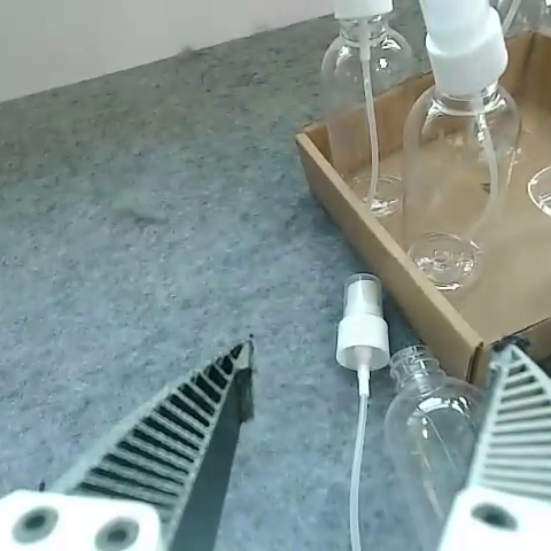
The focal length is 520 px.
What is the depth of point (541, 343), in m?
0.203
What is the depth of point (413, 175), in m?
0.215
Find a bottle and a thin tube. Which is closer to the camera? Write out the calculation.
Bottle: pixel (463, 126), depth ~ 18.5 cm
Thin tube: pixel (357, 462), depth ~ 21.0 cm
Comparison: 18.5 < 21.0
Closer to the camera: bottle
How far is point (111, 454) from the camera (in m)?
0.092
